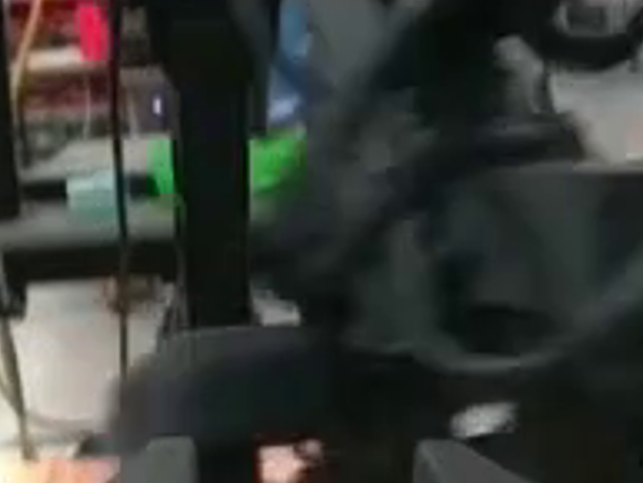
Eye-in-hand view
Is it more than 50 centimetres from the camera to the spot at (x=411, y=184)? (Y/N)

N

Is it more than 33 centimetres from the camera to the spot at (x=154, y=8)? (Y/N)

Y

Is it more than 40 centimetres from the camera to the spot at (x=631, y=261)? (Y/N)

N

Is it more than 60 centimetres from the camera to the spot at (x=418, y=144)? (Y/N)

N

